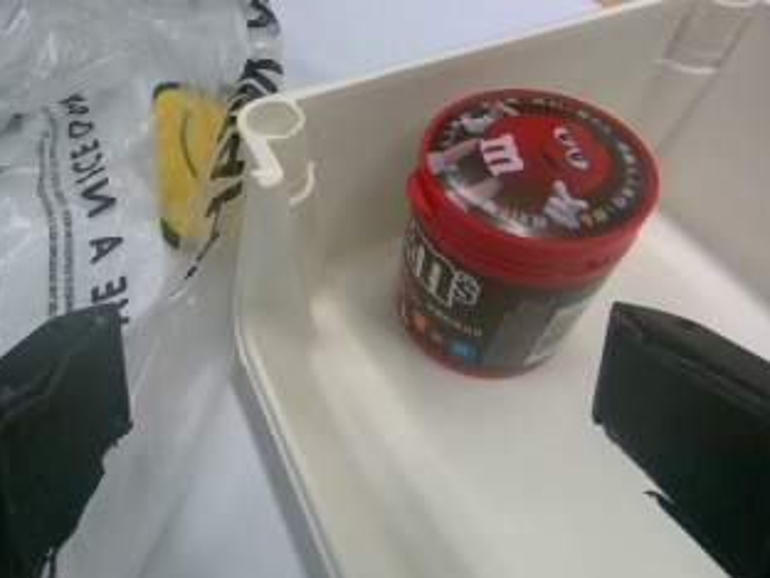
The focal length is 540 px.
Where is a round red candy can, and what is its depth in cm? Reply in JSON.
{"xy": [521, 235], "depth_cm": 13.3}
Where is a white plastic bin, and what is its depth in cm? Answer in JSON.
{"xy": [287, 322], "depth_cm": 17.9}
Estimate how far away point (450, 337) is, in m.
0.177
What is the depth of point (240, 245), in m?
0.158
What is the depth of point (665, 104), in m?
0.213
